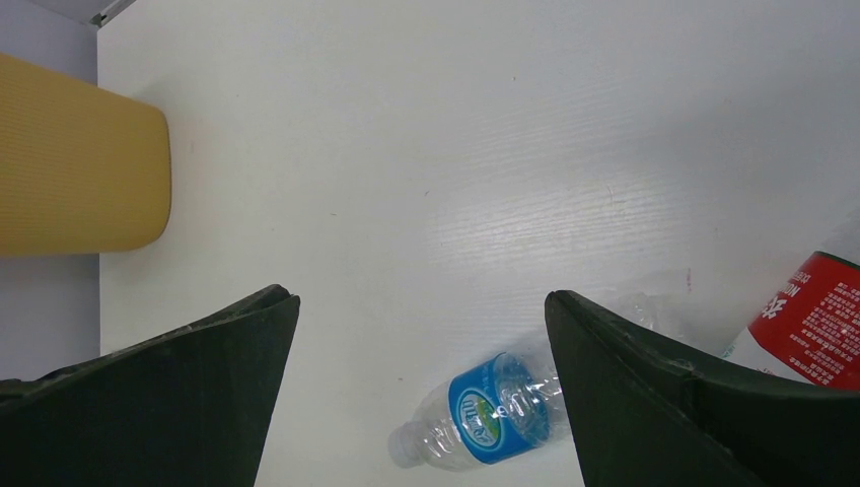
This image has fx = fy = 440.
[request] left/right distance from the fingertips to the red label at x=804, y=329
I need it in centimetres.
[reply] About 17.9 centimetres to the right.
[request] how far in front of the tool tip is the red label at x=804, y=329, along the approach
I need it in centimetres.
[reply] It's 1.7 centimetres.
